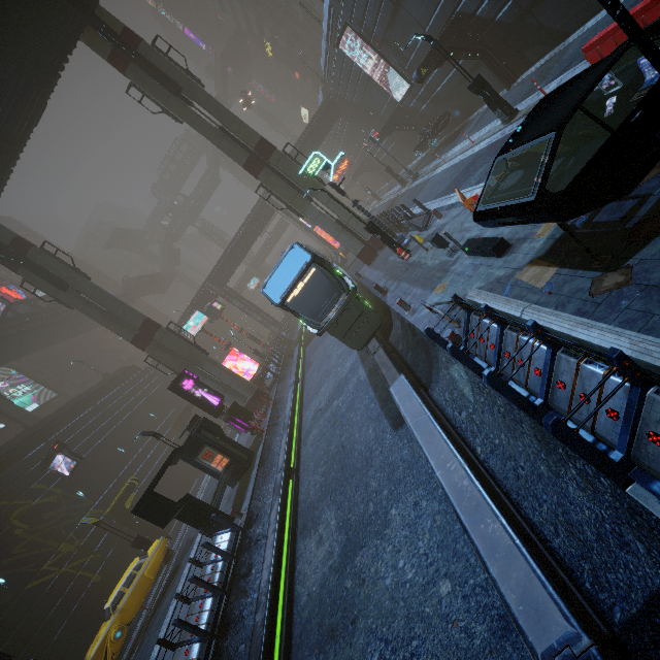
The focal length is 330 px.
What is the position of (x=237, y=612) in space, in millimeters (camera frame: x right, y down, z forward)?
(-2747, 8393, 9820)

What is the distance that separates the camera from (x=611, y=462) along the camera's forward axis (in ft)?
10.9

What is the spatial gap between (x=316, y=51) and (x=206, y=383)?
62.2m

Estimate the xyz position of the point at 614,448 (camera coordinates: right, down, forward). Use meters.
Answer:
(3.05, 1.27, 3.54)

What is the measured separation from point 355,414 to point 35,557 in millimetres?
22686

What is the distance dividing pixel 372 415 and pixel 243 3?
243 feet

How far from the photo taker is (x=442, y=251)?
12.4 meters

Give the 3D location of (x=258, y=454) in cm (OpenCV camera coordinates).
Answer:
(-379, 658, 1747)

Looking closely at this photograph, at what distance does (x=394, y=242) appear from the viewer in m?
15.9

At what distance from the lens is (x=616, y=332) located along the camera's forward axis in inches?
144

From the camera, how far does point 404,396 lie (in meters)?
9.12

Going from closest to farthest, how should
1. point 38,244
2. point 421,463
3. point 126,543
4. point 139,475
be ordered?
1. point 421,463
2. point 126,543
3. point 139,475
4. point 38,244

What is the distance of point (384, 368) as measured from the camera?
11.4 meters

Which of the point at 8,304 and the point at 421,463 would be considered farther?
the point at 8,304

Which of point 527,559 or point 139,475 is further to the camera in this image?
point 139,475

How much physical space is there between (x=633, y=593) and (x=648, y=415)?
215 centimetres

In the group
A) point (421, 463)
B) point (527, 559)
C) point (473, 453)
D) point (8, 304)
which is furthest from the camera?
point (8, 304)

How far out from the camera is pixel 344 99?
36406 millimetres

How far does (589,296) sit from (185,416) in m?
37.4

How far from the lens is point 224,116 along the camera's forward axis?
19.7 metres

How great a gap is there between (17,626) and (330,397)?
66.9 ft

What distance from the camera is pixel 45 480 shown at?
77.8ft

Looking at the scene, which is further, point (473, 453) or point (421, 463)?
point (421, 463)
